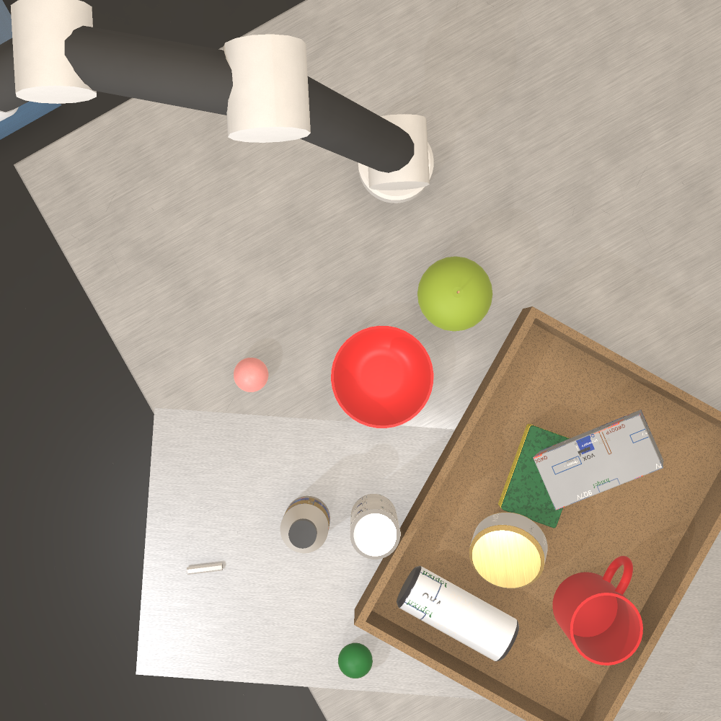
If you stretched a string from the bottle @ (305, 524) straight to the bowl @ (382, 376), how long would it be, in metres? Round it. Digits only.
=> 0.2
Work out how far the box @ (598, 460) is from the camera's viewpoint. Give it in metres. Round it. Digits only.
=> 1.2
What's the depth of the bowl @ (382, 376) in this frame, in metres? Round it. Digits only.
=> 1.3
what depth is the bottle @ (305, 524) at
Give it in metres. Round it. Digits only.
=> 1.2
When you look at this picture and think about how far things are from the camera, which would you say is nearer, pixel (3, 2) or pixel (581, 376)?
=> pixel (581, 376)
